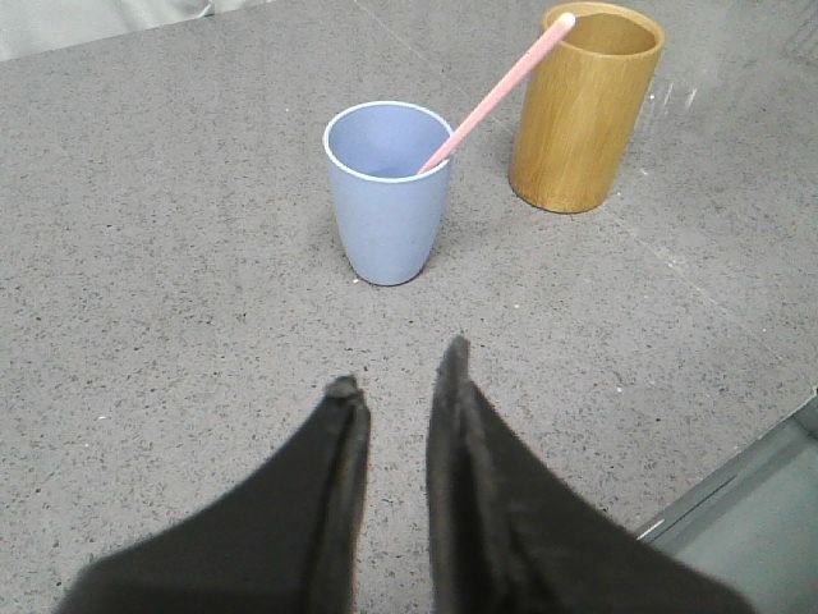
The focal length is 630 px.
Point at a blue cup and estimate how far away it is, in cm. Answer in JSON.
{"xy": [390, 207], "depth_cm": 36.3}
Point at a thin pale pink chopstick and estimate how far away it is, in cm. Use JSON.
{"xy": [455, 137], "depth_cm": 34.1}
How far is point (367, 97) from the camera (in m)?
0.59
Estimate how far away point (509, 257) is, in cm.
45.9
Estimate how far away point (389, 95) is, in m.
0.60
